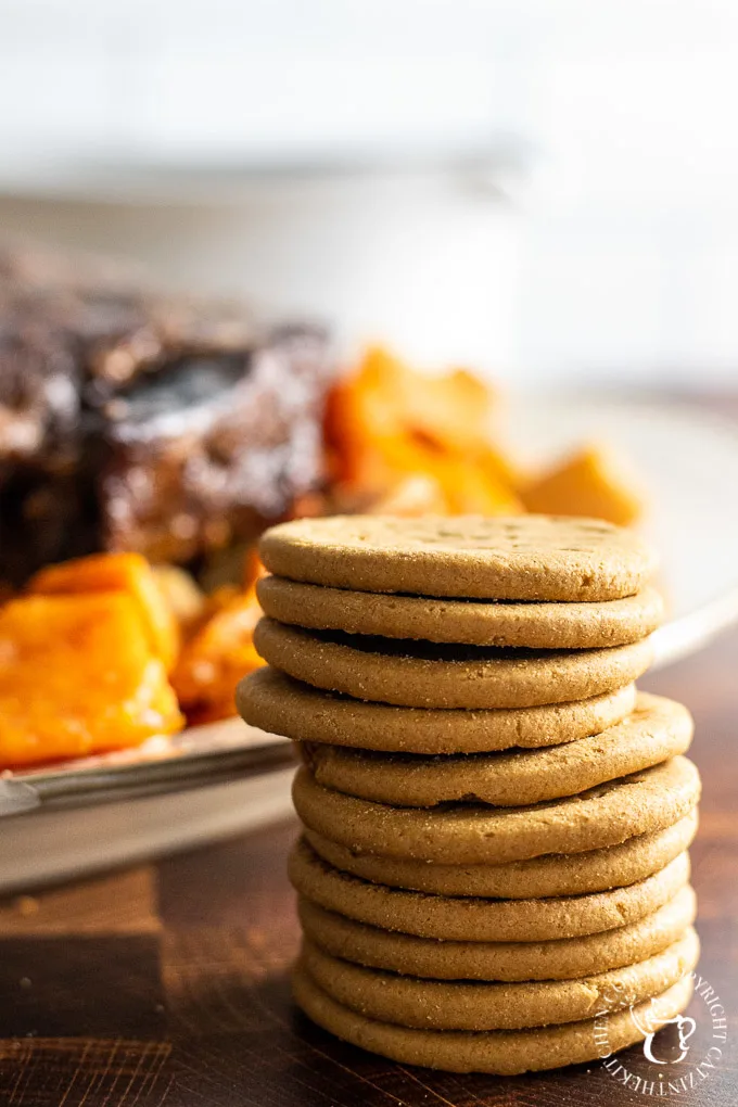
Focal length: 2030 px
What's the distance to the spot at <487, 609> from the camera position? 22.9 cm.
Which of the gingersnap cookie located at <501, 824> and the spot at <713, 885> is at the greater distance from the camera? The spot at <713, 885>.
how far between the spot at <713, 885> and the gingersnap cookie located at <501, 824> 6.9 cm.
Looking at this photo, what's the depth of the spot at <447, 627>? 22.9 cm.
